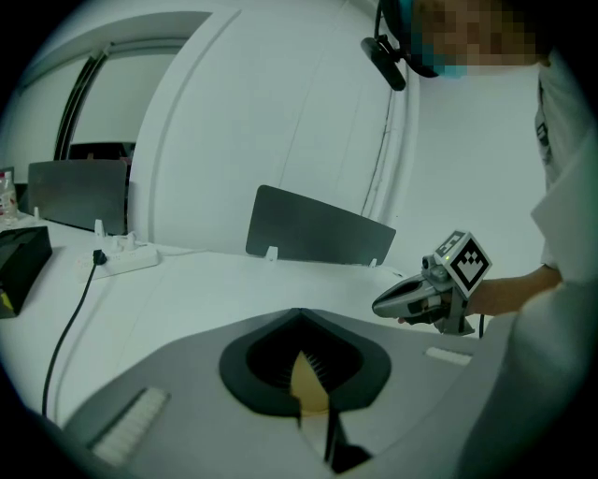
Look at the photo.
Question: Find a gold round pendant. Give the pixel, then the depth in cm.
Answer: I can't spot any gold round pendant.

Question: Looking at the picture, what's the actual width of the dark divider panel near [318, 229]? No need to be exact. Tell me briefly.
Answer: Looks like 24 cm.

